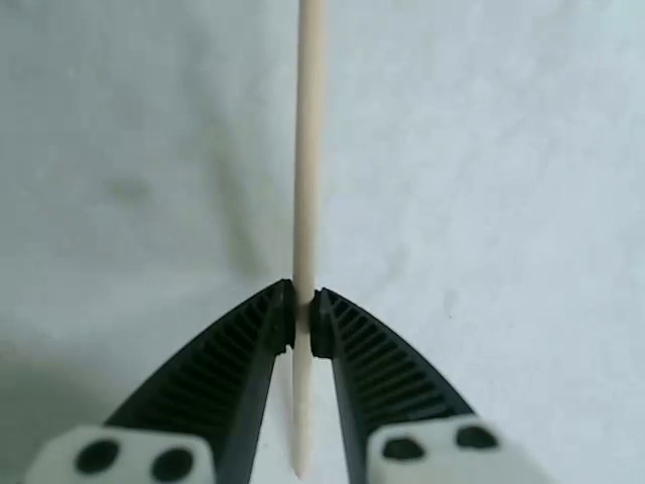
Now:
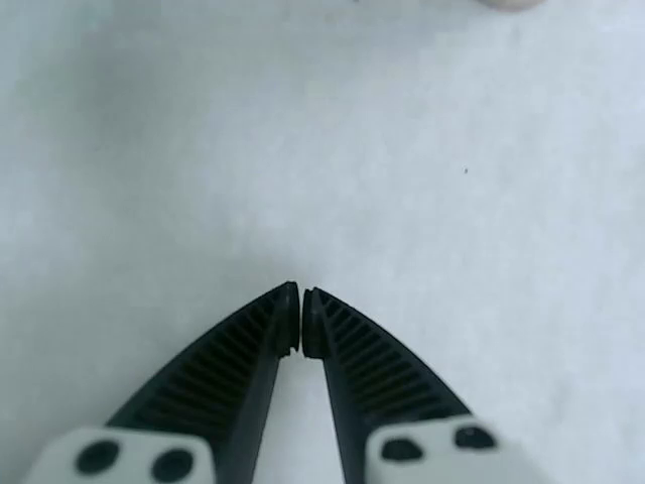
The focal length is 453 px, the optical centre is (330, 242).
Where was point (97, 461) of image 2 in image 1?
on the gripper
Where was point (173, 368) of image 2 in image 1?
on the gripper
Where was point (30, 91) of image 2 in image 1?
out of view
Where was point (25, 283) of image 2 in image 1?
out of view
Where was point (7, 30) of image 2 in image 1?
out of view
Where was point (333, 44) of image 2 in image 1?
out of view
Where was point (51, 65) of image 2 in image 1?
out of view
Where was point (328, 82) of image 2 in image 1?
out of view
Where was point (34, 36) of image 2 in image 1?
out of view
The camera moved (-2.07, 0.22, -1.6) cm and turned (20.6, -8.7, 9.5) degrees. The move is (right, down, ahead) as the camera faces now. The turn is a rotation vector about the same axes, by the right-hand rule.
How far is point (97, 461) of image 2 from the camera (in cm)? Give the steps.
Match in image 1: it moves with the camera, so can't triangulate
Estimated depth ≈ 7.3 cm
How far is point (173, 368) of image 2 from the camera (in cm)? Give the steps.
Match in image 1: it moves with the camera, so can't triangulate
Estimated depth ≈ 9.7 cm
